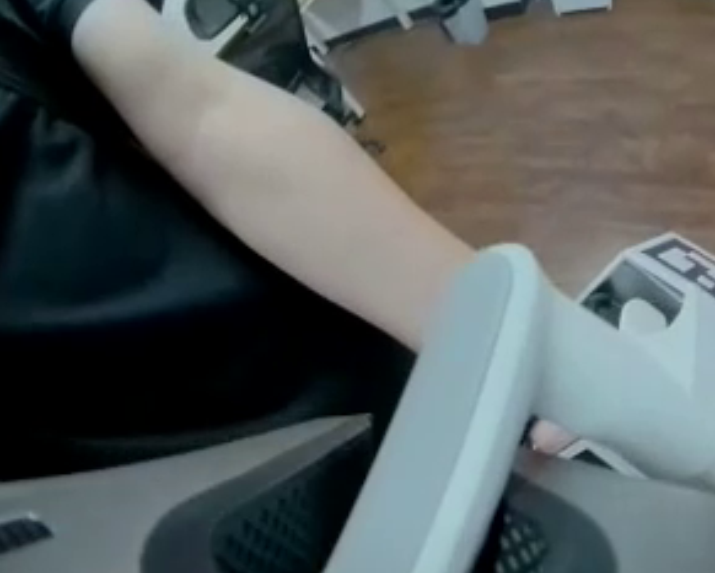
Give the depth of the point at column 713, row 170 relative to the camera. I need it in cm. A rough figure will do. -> ~85 cm
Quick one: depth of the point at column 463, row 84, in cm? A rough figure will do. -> ~168 cm
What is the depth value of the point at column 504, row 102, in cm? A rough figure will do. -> ~148 cm
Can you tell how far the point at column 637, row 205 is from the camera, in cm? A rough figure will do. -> ~99 cm
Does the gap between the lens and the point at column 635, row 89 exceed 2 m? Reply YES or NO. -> NO
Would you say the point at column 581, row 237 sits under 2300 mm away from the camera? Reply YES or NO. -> YES
